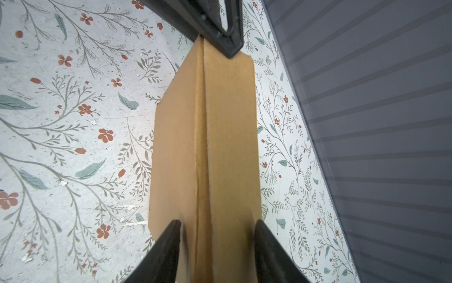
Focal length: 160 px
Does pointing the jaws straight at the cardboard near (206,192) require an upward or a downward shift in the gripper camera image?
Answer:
up
